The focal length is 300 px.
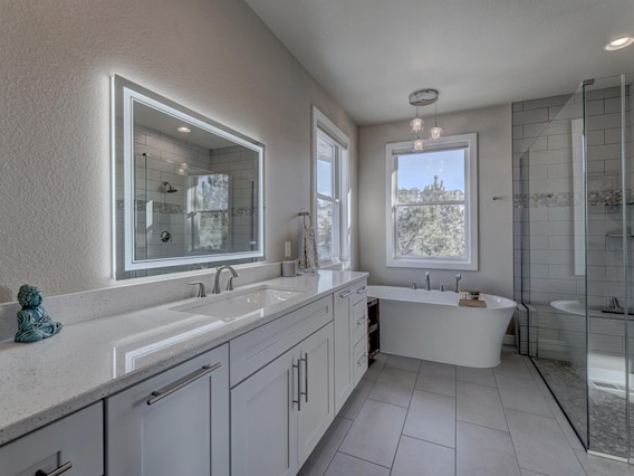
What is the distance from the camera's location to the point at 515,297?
10.7ft

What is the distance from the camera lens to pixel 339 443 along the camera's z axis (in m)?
1.76

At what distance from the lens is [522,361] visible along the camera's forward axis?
2.90 m

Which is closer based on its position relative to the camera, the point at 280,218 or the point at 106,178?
the point at 106,178

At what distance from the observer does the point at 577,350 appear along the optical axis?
2.31 metres

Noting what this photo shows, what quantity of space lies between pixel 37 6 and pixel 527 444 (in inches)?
117

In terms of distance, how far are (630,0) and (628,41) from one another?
1.85 ft

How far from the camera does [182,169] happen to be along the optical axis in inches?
58.1

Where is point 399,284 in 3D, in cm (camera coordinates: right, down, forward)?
(102, 58, 375)

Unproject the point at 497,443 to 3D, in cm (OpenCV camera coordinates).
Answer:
(106, 121, 177)

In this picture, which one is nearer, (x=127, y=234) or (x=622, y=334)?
(x=127, y=234)

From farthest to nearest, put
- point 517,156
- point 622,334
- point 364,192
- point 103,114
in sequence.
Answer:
1. point 364,192
2. point 517,156
3. point 622,334
4. point 103,114

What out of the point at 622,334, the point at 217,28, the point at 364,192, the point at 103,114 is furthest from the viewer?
the point at 364,192

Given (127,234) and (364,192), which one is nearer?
(127,234)

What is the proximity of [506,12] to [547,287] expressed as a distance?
244cm

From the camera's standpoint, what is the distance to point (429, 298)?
3.35 metres

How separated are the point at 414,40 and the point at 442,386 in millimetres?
2669

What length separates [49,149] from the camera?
3.23ft

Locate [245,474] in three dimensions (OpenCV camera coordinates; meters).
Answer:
(-0.25, 0.82, 1.04)

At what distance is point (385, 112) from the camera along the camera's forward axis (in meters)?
3.49

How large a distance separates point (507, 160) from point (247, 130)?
2.90 meters

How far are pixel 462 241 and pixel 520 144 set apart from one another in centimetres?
120

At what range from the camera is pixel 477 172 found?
11.2ft
